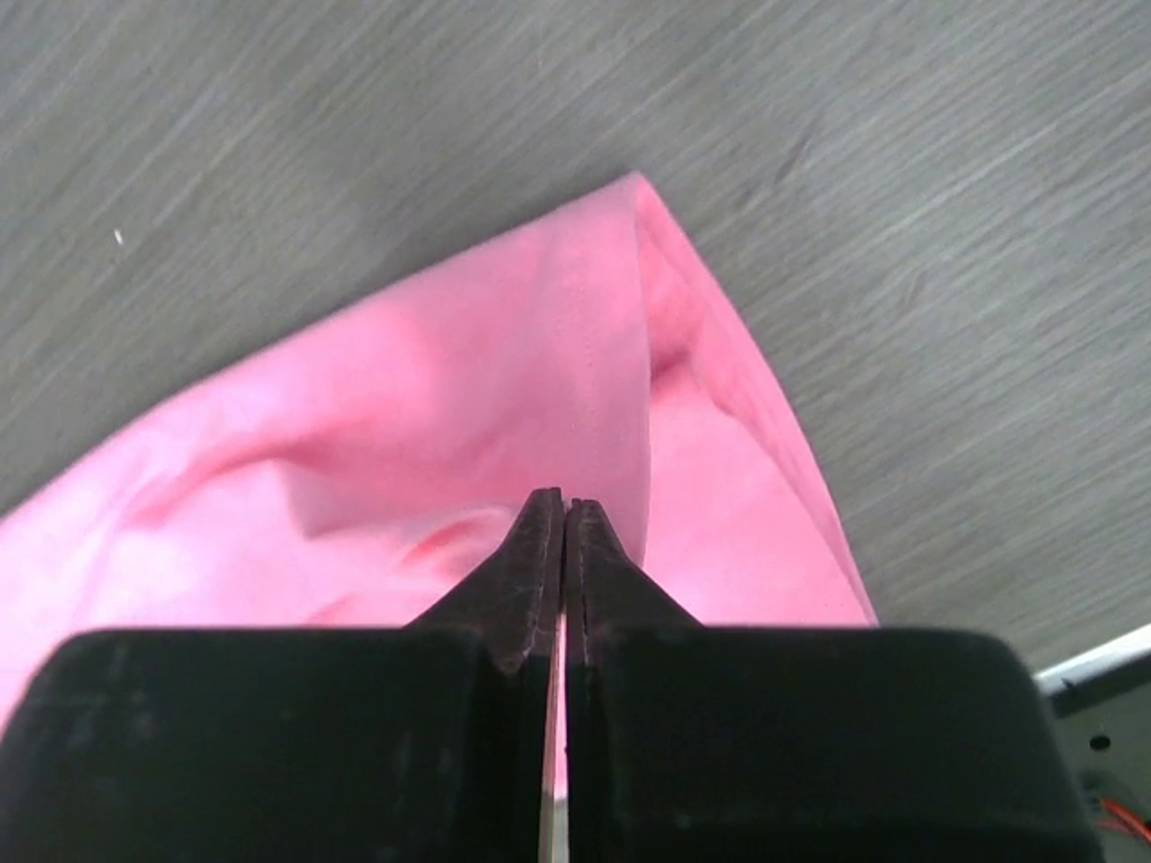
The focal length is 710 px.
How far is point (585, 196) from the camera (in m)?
0.202
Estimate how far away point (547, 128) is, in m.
0.198
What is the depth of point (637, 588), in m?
0.093
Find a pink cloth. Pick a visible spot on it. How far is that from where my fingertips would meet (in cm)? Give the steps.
Where the fingertips would meet: pixel (564, 515), depth: about 14.9 cm
Pink cloth: pixel (321, 486), depth: about 22.9 cm
Forward = object depth - fingertip depth = 22.9 - 14.9 = 8.0 cm
Right of the fingertips: about -8.1 cm
Down from the fingertips: about 0.0 cm
Straight-line distance = sqrt(forward^2 + right^2 + down^2) = sqrt(8.0^2 + (-8.1)^2 + 0.0^2) = 11.4 cm
